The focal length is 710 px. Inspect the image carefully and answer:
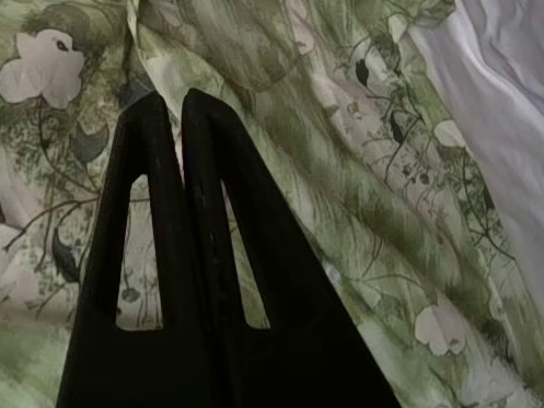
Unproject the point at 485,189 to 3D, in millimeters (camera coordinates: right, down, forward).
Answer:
(144, -12, 544)

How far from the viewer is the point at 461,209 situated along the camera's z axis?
0.531m

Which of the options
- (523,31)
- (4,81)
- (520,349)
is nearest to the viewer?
(4,81)

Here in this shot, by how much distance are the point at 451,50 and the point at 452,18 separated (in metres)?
0.032

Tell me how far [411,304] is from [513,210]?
18.8cm

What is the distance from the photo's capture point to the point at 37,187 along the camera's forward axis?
31.7cm

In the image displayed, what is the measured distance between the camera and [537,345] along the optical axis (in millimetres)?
551

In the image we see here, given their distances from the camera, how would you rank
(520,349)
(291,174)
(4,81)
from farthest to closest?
1. (520,349)
2. (291,174)
3. (4,81)

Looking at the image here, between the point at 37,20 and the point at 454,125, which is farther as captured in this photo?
the point at 454,125

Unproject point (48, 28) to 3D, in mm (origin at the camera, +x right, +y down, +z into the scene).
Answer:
(-106, -83, 320)

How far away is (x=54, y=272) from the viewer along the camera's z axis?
1.016ft

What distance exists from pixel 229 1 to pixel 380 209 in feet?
0.523

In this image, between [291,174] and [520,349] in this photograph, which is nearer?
[291,174]

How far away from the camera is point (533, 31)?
2.234 feet

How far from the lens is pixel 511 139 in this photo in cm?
61.1

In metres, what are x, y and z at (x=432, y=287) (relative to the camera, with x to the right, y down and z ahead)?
(0.091, 0.048, 0.458)

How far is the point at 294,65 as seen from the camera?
1.501ft

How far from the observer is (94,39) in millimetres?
337

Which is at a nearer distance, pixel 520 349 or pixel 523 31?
pixel 520 349

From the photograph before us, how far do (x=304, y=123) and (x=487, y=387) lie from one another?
192 mm

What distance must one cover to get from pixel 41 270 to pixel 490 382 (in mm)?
290

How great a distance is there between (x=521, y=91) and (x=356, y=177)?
0.245 metres

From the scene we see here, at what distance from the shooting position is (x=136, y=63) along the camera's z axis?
1.215 feet
